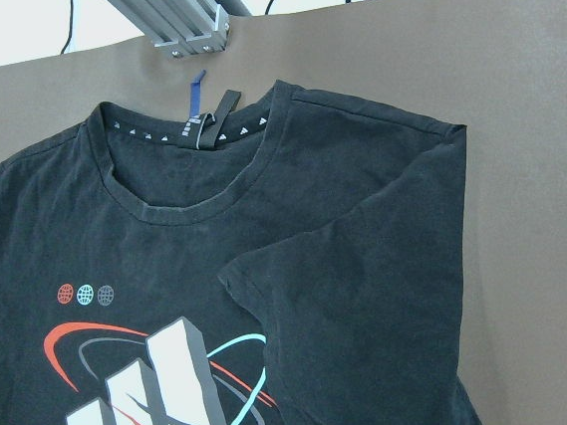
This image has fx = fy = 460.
Query: Quick one: depth of pixel column 126, row 420?
Result: about 15 inches
Query: Does pixel column 545, row 0 appear closer to the camera than pixel column 165, row 72 in this picture? True or false?
Result: true
Query: Measure the straight-line distance from pixel column 534, row 106 to pixel column 545, row 0.
Result: about 3 inches
Query: what is distance of pixel column 534, row 106 to the camera
Result: about 12 inches
Query: Where along the depth axis is pixel column 121, row 365, counting from the camera?
Result: about 15 inches
Query: Depth to pixel column 533, row 328, please.
Result: about 11 inches
Query: How far is pixel column 276, row 199 from me, looking through this camera?
Result: about 14 inches
Query: Find the real distance, not the image one, between pixel column 126, row 420 and pixel column 165, row 72.
Result: about 12 inches
